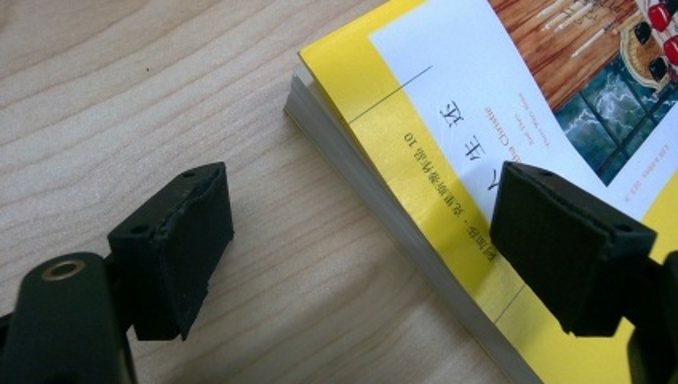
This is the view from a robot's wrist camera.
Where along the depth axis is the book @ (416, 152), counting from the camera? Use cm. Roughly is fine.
Close to 9 cm.
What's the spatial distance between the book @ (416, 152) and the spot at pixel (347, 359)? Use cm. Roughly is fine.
That's roughly 6 cm.
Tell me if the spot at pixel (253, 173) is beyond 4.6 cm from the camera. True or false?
true
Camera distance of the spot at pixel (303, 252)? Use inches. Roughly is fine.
It's roughly 4 in from the lens.
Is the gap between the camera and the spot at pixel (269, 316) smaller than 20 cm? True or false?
true
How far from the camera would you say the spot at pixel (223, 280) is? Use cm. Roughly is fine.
The camera is 10 cm from the spot at pixel (223, 280).
